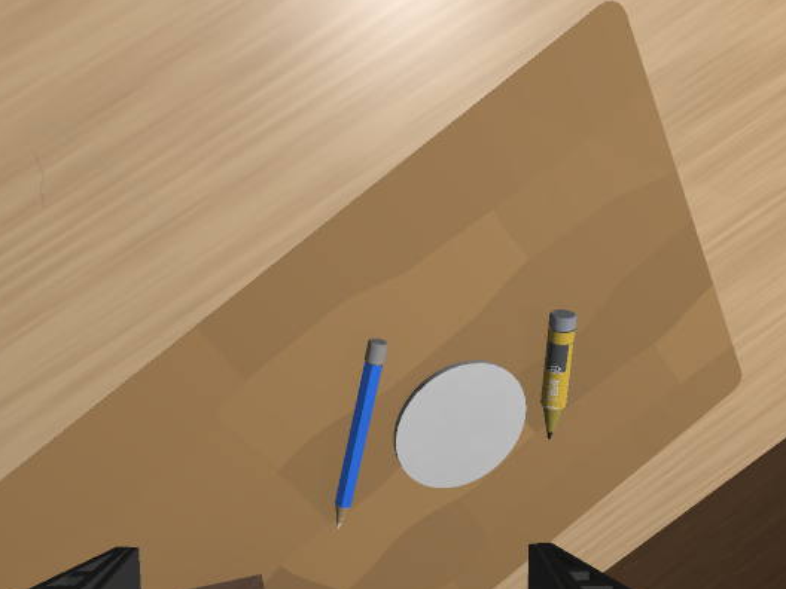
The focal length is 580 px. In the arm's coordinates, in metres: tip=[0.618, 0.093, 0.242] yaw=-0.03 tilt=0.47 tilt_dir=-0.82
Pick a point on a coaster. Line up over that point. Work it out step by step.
Coaster: at (459, 424)
Where the gripper would land: (233, 294)
Offset right in the picture ≈ 0.123 m
Offset up in the picture ≈ -0.099 m
Picture right, in the arm's axes = (cos(yaw), sin(yaw)) = (cos(-0.03), sin(-0.03)) = (1.000, -0.030)
Picture up, in the arm's axes = (-sin(yaw), cos(yaw)) = (0.030, 1.000)
Move = offset right × picture right + offset up × picture up = 0.123 × (1.000, -0.030) + (-0.099) × (0.030, 1.000) = (0.120, -0.103) m
New position = tip + move = (0.618, 0.093) + (0.120, -0.103) = (0.738, -0.010) m
Distance to move = √(0.120² + (-0.103)²) = 0.158 m
Lined up to begin with (within 0.02 m)? 0.158 ≥ 0.02, so no
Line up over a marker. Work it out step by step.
Marker: at (557, 365)
Where the gripper would land: (233, 294)
Offset right in the picture ≈ 0.181 m
Offset up in the picture ≈ -0.065 m
Picture right, in the arm's axes = (cos(yaw), sin(yaw)) = (cos(-0.03), sin(-0.03)) = (1.000, -0.030)
Picture up, in the arm's axes = (-sin(yaw), cos(yaw)) = (0.030, 1.000)
Move = offset right × picture right + offset up × picture up = 0.181 × (1.000, -0.030) + (-0.065) × (0.030, 1.000) = (0.179, -0.070) m
New position = tip + move = (0.618, 0.093) + (0.179, -0.070) = (0.797, 0.023) m
Distance to move = √(0.179² + (-0.070)²) = 0.192 m
Lined up to begin with (within 0.02 m)? 0.192 ≥ 0.02, so no
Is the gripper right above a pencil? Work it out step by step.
Pencil: at (359, 426)
Where the gripper would land: (233, 294)
Offset right in the picture ≈ 0.057 m
Offset up in the picture ≈ -0.081 m
Picture right, in the arm's axes = (cos(yaw), sin(yaw)) = (cos(-0.03), sin(-0.03)) = (1.000, -0.030)
Picture up, in the arm's axes = (-sin(yaw), cos(yaw)) = (0.030, 1.000)
Move = offset right × picture right + offset up × picture up = 0.057 × (1.000, -0.030) + (-0.081) × (0.030, 1.000) = (0.055, -0.083) m
New position = tip + move = (0.618, 0.093) + (0.055, -0.083) = (0.673, 0.010) m
Distance to move = √(0.055² + (-0.083)²) = 0.100 m
Lined up (within 0.02 m)? 0.100 ≥ 0.02, so no
